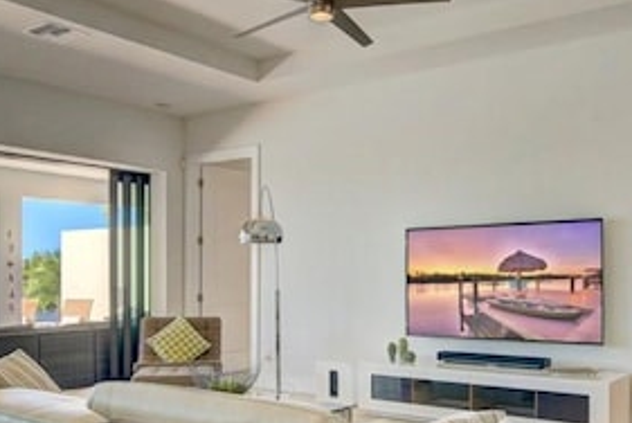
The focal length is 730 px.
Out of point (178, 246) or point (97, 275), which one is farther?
point (97, 275)

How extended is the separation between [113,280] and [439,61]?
3994 millimetres

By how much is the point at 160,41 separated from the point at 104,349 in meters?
3.38

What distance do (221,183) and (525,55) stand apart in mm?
3659

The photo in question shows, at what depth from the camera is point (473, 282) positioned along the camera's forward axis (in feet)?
18.8

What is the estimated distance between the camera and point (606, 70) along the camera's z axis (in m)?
5.34

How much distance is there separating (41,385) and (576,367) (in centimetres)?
368

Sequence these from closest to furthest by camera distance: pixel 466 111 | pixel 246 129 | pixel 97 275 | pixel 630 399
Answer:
pixel 630 399
pixel 466 111
pixel 246 129
pixel 97 275

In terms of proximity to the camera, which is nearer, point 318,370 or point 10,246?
point 318,370

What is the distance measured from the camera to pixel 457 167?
19.7 feet

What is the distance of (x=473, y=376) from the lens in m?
5.30

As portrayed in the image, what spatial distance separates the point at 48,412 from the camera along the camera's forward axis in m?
2.52

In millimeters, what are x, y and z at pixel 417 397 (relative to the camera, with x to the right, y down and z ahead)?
(791, 1464, 5602)

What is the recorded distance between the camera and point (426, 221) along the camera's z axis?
611cm

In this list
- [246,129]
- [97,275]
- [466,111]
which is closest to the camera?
[466,111]

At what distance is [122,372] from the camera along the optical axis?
24.6 ft

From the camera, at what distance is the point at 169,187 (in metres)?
7.78

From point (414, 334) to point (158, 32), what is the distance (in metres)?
3.12

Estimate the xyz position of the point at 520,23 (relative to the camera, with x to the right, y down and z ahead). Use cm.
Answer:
(139, -126, 508)

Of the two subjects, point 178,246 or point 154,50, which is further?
point 178,246

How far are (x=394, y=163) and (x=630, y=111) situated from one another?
1927 millimetres

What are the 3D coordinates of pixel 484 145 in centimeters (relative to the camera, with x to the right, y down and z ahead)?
(134, -51, 587)

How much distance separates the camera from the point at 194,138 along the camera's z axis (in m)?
7.90
